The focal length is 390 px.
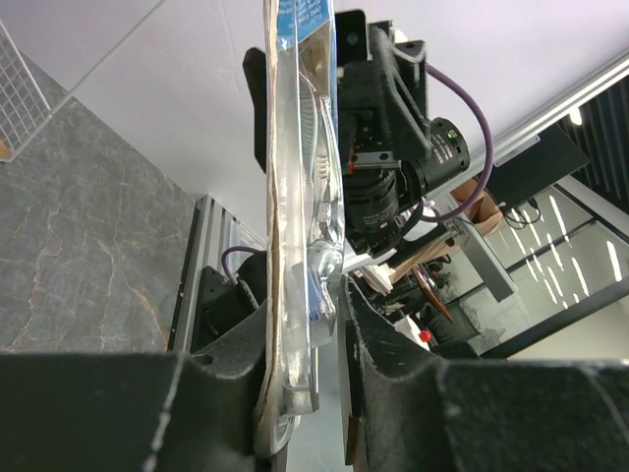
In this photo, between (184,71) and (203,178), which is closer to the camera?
(184,71)

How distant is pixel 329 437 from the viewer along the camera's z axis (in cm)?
60.9

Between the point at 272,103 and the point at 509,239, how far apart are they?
188.03 inches

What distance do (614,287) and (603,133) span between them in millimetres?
1480

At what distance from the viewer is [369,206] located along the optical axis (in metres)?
0.32

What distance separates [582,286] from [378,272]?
11.219 ft

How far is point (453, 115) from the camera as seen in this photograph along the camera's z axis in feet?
2.44

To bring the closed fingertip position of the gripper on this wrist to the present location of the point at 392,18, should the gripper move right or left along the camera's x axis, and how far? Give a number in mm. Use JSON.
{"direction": "right", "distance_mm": 120}

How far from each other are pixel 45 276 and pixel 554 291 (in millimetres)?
4534

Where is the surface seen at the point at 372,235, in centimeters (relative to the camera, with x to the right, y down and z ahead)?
(4.9, -0.2, 36.1)

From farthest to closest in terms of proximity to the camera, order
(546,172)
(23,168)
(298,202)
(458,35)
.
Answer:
1. (546,172)
2. (458,35)
3. (23,168)
4. (298,202)

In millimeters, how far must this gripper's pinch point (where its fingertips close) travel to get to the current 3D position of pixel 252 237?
680

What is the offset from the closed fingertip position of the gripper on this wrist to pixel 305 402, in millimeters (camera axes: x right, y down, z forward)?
(-2, 17, -66)

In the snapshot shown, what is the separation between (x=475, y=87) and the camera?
717 millimetres

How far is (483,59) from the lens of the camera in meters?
0.69

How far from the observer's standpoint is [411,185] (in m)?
0.34

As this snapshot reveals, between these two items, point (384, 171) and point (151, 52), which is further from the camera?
point (151, 52)

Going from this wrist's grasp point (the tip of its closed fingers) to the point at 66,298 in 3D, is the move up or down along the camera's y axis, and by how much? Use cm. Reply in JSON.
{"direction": "down", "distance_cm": 4.0}

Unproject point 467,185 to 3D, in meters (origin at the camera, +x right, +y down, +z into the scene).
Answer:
(0.334, -0.119, 0.870)

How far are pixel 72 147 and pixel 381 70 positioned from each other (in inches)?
18.68

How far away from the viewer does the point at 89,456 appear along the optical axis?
1.33 inches

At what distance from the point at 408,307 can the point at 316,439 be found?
3.23m

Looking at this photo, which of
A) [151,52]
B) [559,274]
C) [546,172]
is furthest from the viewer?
[559,274]

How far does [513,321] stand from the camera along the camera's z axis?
403.9 centimetres

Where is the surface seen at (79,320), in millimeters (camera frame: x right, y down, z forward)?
(-229, 78, 362)

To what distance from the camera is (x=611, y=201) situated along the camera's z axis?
392.0 cm

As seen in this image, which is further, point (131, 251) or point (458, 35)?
point (458, 35)
